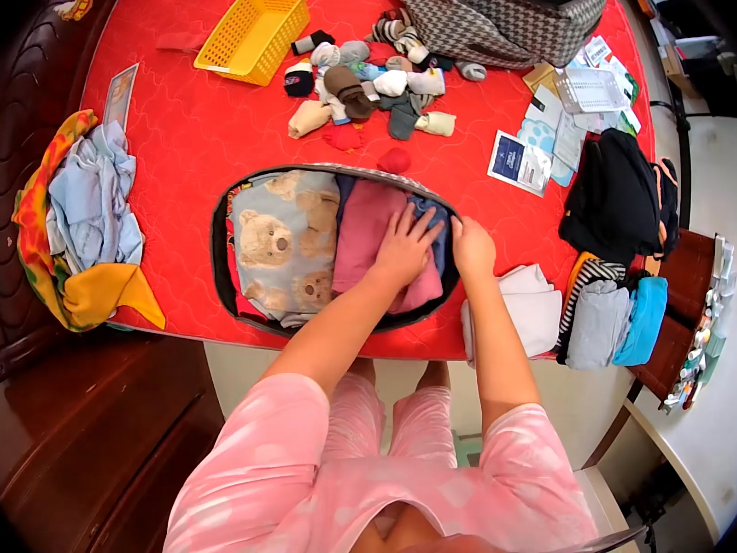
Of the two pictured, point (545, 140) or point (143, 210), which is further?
point (143, 210)

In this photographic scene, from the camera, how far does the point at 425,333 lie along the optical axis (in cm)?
71.2

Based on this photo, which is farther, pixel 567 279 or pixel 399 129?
pixel 567 279

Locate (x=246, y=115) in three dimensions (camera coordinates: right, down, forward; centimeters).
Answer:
(-30.1, -40.2, 57.3)

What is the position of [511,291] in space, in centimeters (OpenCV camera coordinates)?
(34.5, 3.4, 62.2)

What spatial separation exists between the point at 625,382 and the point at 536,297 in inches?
57.93

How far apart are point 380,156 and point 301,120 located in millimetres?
195

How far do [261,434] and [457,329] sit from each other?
1.913 feet

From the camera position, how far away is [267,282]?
561 mm

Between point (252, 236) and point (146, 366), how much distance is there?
0.764 meters

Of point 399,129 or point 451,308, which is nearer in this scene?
point 399,129

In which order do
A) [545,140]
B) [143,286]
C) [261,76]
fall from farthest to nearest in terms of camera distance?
1. [143,286]
2. [545,140]
3. [261,76]

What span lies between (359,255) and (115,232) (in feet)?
2.534

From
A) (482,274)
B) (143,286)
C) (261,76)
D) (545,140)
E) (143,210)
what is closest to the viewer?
(482,274)

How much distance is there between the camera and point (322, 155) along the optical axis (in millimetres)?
605

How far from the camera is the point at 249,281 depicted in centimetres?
56.4

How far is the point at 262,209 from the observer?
19.67 inches

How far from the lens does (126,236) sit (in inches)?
25.18

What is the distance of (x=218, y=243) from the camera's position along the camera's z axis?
0.518 meters

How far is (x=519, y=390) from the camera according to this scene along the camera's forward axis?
1.110ft

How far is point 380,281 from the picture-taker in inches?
17.65

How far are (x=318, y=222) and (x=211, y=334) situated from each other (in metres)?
0.539

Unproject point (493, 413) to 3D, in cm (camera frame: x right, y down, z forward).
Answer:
(18.0, 19.6, 34.4)
